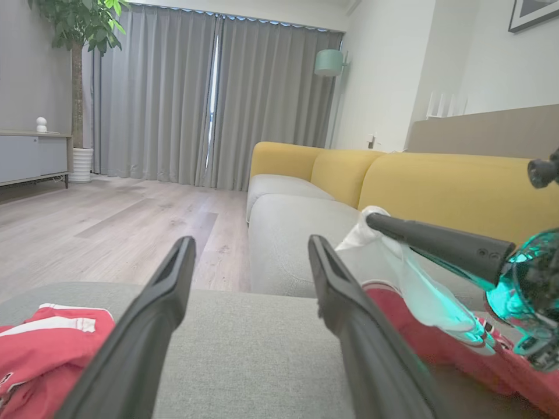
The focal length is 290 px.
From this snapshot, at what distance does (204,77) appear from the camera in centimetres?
340.1

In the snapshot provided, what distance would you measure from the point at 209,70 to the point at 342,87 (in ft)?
5.15

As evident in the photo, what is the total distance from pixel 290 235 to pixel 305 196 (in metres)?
0.77

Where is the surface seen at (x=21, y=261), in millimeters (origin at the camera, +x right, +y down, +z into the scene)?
(-1119, 222, 1103)

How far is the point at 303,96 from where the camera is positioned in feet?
11.80

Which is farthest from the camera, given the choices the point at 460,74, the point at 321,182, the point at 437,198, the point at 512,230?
the point at 321,182

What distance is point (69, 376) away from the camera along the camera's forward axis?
0.596ft

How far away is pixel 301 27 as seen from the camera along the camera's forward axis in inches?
134.76

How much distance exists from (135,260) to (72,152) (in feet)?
6.11

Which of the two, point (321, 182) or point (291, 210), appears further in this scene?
point (321, 182)

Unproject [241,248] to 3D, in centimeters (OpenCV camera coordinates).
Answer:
(-22.6, 23.1, 168.1)

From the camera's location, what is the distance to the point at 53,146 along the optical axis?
2194 millimetres

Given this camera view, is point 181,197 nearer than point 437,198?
No

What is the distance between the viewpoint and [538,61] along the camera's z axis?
1.41 m

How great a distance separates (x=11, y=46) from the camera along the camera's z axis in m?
2.02

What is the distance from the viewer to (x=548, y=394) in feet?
0.85

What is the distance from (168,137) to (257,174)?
139.7 centimetres

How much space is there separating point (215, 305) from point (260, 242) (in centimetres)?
57.8

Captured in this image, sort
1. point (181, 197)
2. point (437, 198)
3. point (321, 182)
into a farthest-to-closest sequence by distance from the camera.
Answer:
point (181, 197), point (321, 182), point (437, 198)

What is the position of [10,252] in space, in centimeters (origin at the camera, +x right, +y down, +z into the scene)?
(-122.7, 19.6, 115.3)

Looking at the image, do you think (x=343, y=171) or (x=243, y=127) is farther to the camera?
(x=243, y=127)

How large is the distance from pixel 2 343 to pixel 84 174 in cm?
317.8

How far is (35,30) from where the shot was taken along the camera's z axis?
7.376 ft
